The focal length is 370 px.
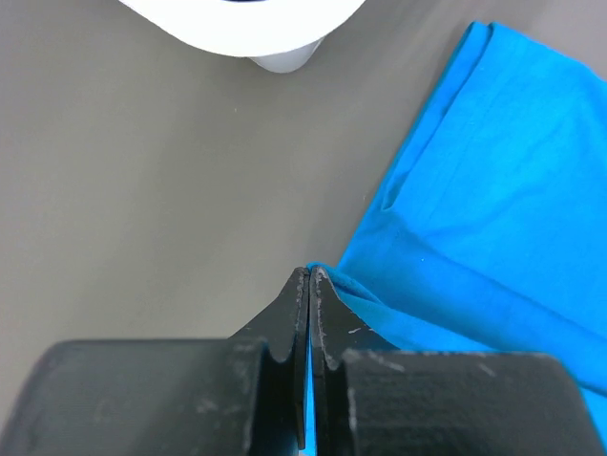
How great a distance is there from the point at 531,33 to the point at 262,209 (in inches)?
6.76

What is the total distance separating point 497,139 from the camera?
190mm

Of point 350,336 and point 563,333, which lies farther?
point 563,333

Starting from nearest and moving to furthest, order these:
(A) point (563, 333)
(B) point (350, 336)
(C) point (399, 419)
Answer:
1. (C) point (399, 419)
2. (B) point (350, 336)
3. (A) point (563, 333)

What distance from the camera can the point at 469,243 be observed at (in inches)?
7.40

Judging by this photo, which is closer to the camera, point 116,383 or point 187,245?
point 116,383

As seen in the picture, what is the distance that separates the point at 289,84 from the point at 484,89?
4.05 inches

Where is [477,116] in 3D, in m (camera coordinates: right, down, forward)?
(0.090, -0.058, 0.191)

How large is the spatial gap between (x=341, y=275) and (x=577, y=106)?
0.491 feet

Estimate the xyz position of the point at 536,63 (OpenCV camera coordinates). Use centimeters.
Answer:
(12.2, -8.6, 19.2)

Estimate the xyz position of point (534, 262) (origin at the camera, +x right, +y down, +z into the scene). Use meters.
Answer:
(0.117, 0.017, 0.186)

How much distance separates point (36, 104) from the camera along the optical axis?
0.215 meters

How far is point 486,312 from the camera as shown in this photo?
0.186 m

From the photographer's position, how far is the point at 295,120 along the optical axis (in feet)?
0.665

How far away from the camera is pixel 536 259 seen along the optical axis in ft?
0.609

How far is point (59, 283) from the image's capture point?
0.676 ft

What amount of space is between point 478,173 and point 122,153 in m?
0.193

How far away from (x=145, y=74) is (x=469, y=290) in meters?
0.212

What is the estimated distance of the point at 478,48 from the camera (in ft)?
0.640

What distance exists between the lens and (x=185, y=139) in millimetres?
207

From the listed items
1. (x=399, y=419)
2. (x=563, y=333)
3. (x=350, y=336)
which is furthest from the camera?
(x=563, y=333)

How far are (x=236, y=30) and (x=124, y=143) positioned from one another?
0.139 metres

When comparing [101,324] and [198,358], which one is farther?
[101,324]
